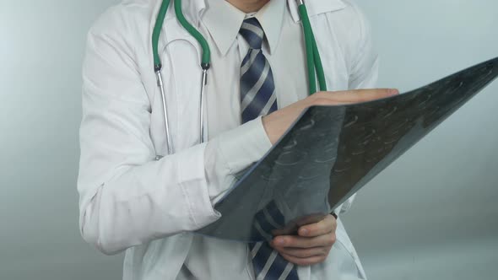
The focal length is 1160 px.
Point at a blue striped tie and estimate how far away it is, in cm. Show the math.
Pixel: (256, 75)
Edges: (252, 18), (257, 116)
Apparent size = √((257 − 252)² + (116 − 18)²) = 98 px
True size ≈ 15.6 cm
Depth = focal length × true size / apparent size = 1160 × 15.6 / 98 = 184.7 cm
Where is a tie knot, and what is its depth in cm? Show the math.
Pixel: (252, 33)
Edges: (247, 18), (258, 49)
Apparent size = √((258 − 247)² + (49 − 18)²) = 33 px
True size ≈ 5.3 cm
Depth = focal length × true size / apparent size = 1160 × 5.3 / 33 = 186.3 cm
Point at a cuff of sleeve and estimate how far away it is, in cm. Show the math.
Pixel: (193, 188)
Edges: (189, 149), (203, 226)
Apparent size = √((203 − 189)² + (226 − 149)²) = 78 px
True size ≈ 11.2 cm
Depth = focal length × true size / apparent size = 1160 × 11.2 / 78 = 166.6 cm
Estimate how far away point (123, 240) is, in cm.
171.8
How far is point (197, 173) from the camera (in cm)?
165.5
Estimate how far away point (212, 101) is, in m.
1.886
